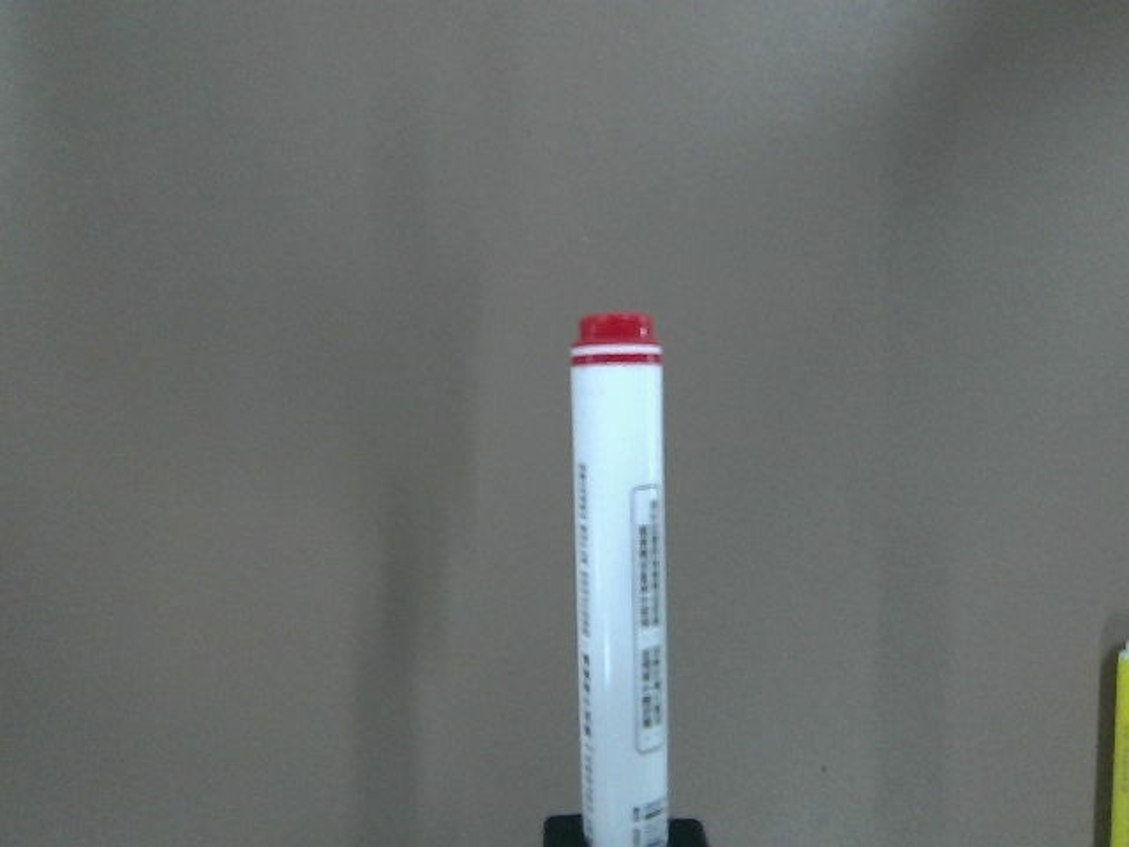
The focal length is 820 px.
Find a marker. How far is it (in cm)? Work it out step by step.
Location: (618, 353)
Edge pixels: (578, 581), (664, 579)
Size in pixels = √((664 - 578)² + (581 - 579)²) = 86 px
Physical size ≈ 1.4 cm
Distance from the camera = focal length · physical size / size in pixels = 820 · 1.4 / 86 = 13.3 cm
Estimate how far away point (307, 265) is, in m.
0.234
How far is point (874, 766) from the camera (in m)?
0.247
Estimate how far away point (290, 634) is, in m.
0.234
